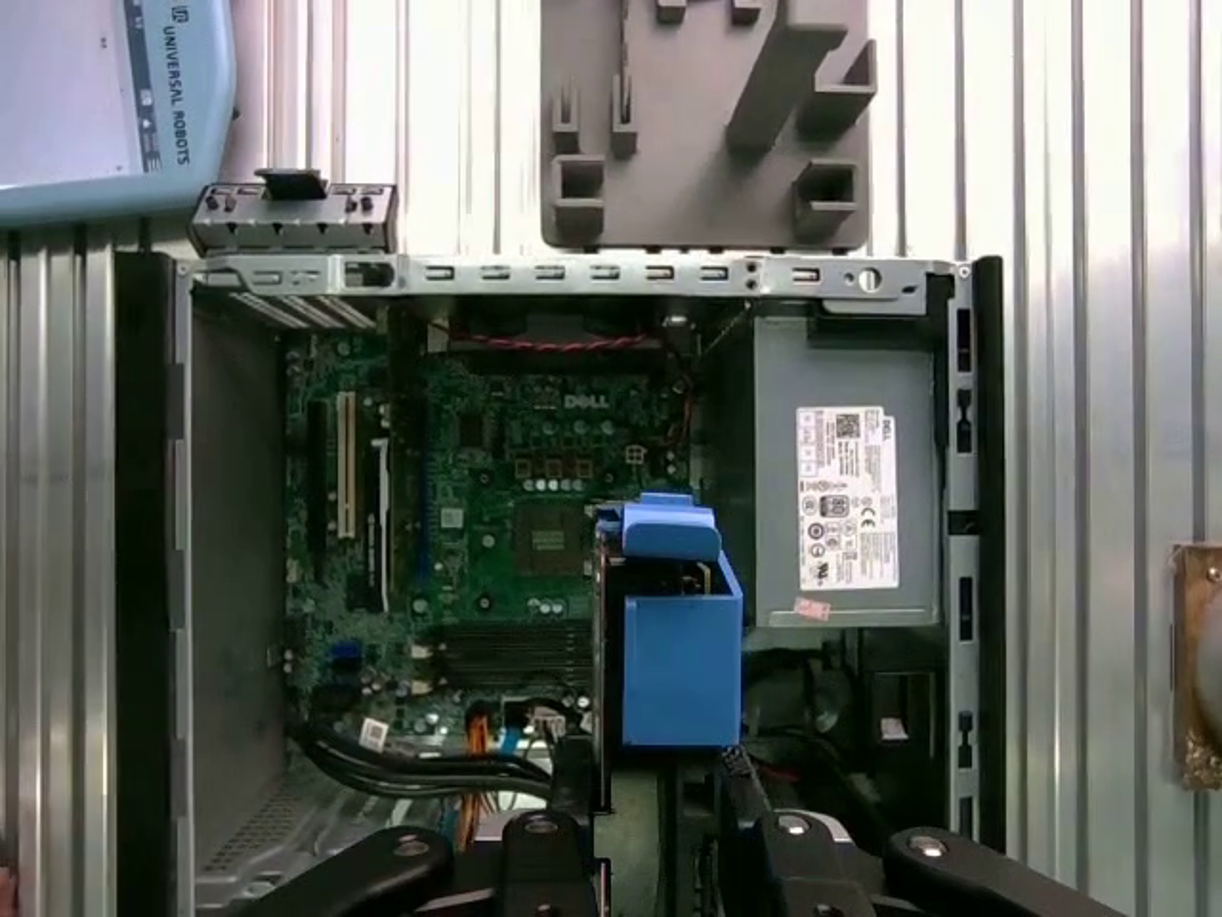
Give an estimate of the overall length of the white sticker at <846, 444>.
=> roughly 78 millimeters
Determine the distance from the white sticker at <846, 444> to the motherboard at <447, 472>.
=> roughly 240 millimeters
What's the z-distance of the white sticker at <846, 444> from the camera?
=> roughly 321 millimeters
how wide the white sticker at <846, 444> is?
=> roughly 42 millimeters
